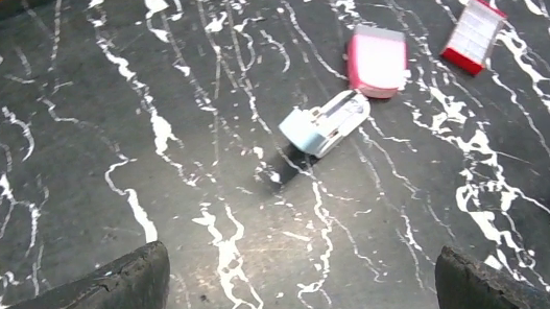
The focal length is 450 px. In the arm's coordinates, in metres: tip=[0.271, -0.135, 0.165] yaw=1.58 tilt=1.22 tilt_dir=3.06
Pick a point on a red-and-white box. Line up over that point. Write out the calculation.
Red-and-white box: at (480, 22)
Spot straight below the gripper: (248, 304)
Offset right in the picture ≈ 0.194 m
Offset up in the picture ≈ 0.250 m
Picture right, in the arm's axes = (cos(yaw), sin(yaw)) = (cos(1.58), sin(1.58)) = (-0.009, 1.000)
Picture up, in the arm's axes = (-sin(yaw), cos(yaw)) = (-1.000, -0.009)
Move = offset right * picture right + offset up * picture up = 0.194 * (-0.009, 1.000) + 0.250 * (-1.000, -0.009) = (-0.252, 0.192) m
Goal = tip + move = (0.271, -0.135) + (-0.252, 0.192) = (0.019, 0.057) m
Distance to move = sqrt((-0.252)^2 + 0.192^2) = 0.317 m
Lined up to begin with (within 0.02 m)? 0.317 >= 0.02, so no
